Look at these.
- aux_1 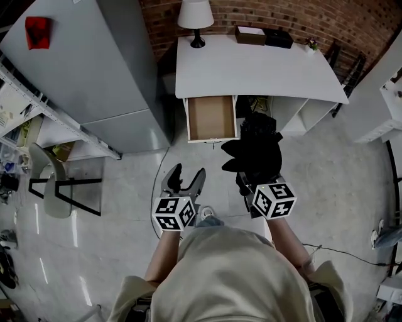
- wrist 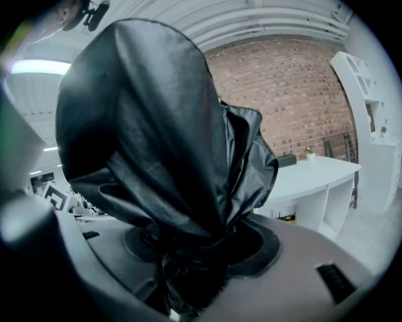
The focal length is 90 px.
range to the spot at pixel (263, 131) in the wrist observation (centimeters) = 89.4
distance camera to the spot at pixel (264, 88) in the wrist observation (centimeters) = 80.2
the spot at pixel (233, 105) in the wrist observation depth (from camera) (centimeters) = 96.4
